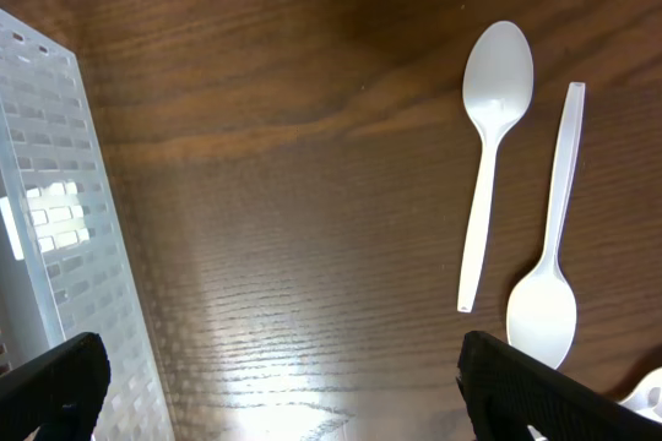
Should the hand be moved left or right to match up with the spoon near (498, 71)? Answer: Right, as far as I can tell.
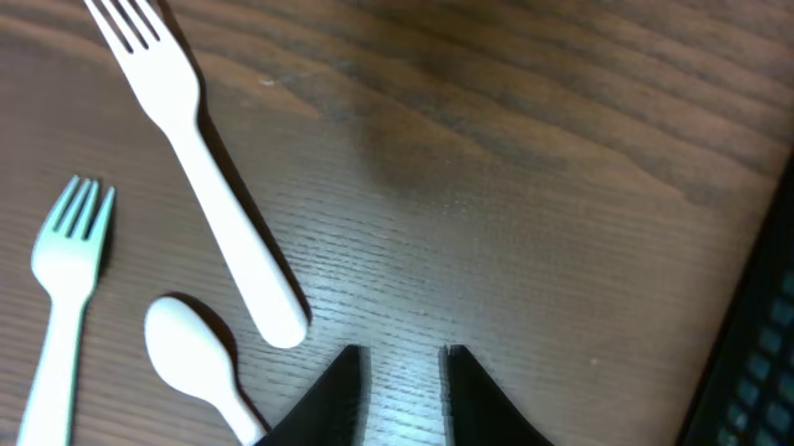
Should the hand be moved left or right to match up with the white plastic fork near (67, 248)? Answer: Left, as far as I can tell.
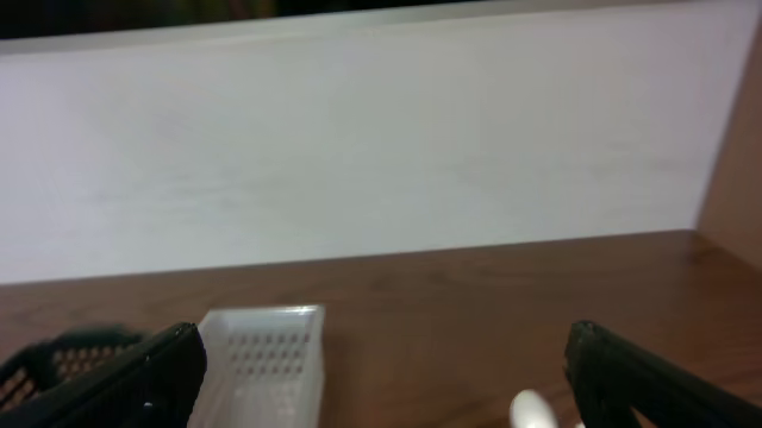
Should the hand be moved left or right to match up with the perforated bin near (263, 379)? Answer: Left, as far as I can tell.
